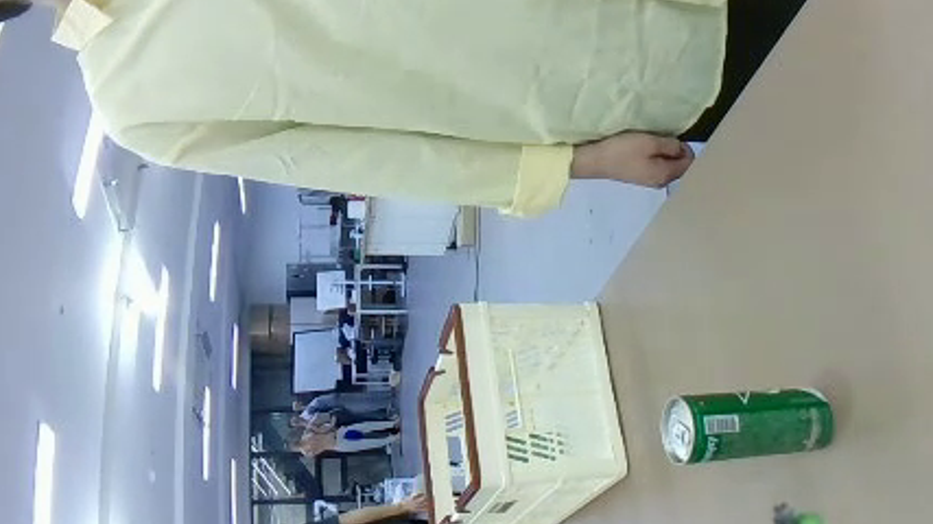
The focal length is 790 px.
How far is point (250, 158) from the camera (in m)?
0.740
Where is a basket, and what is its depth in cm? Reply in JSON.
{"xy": [521, 411], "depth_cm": 98.5}
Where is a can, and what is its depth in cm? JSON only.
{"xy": [743, 426], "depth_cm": 57.3}
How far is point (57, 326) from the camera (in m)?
3.396
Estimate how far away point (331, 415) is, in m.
5.208
